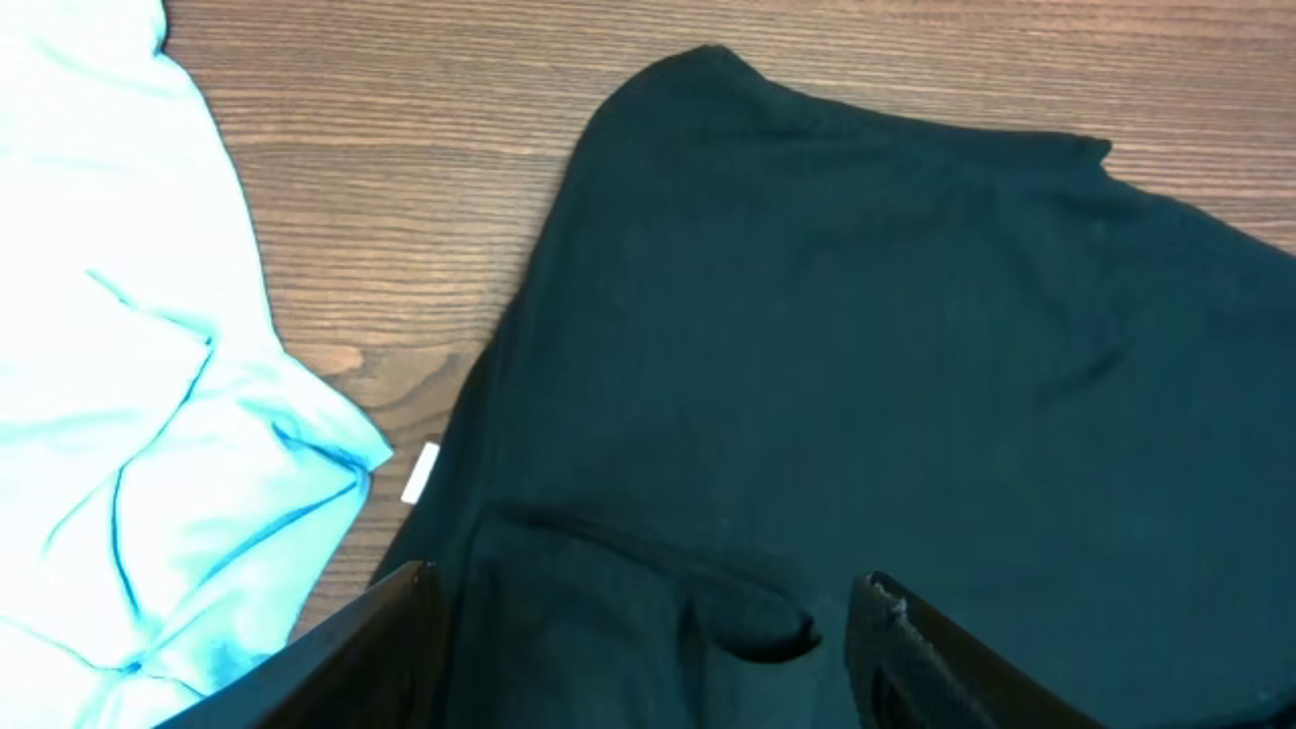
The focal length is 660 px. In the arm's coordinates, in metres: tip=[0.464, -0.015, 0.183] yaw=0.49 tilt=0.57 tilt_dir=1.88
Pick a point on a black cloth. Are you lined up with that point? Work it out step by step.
Black cloth: at (879, 347)
Spot straight below the gripper: (597, 491)
Gap right in the picture ≈ 0.127 m
Gap up in the picture ≈ 0.064 m
Picture right, in the arm's axes = (cos(yaw), sin(yaw)) = (cos(0.49), sin(0.49)) = (0.882, 0.471)
Picture up, in the arm's axes = (-sin(yaw), cos(yaw)) = (-0.471, 0.882)
Move = gap right × picture right + gap up × picture up = 0.127 × (0.882, 0.471) + 0.064 × (-0.471, 0.882) = (0.082, 0.116) m
Goal = tip + move = (0.464, -0.015) + (0.082, 0.116) = (0.546, 0.101) m
Distance to move = √(0.082² + 0.116²) = 0.142 m
Lined up (within 0.02 m)? 0.142 ≥ 0.02, so no
